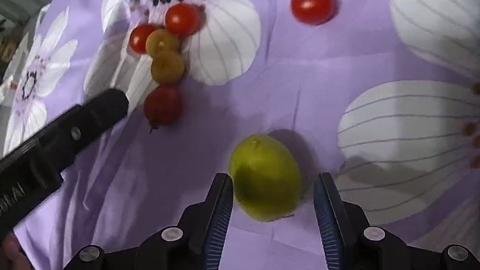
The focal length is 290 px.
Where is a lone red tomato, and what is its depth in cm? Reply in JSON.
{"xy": [313, 4], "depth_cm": 16.9}
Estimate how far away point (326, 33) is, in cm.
17.6
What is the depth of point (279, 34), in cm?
19.1
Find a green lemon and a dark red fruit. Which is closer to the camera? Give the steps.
Green lemon: at (266, 183), depth ≈ 12.3 cm
Dark red fruit: at (163, 106), depth ≈ 17.9 cm
Compare the depths: 12.3 < 17.9
Closer to the camera: green lemon
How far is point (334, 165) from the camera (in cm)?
14.8
